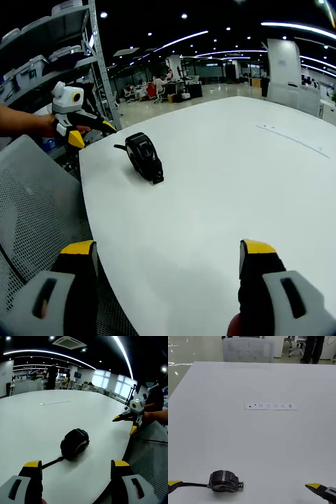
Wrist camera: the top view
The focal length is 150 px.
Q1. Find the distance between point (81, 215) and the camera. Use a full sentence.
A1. In this image, the depth of point (81, 215) is roughly 10.4in.

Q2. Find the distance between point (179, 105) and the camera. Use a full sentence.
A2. In this image, the depth of point (179, 105) is roughly 152.9in.

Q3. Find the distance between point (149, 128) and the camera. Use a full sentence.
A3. In this image, the depth of point (149, 128) is roughly 22.6in.

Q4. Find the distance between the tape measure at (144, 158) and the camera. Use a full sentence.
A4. In this image, the depth of the tape measure at (144, 158) is roughly 11.2in.

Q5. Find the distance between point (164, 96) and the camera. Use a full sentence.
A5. In this image, the depth of point (164, 96) is roughly 181.0in.

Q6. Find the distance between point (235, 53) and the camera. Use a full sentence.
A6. In this image, the depth of point (235, 53) is roughly 174.0in.

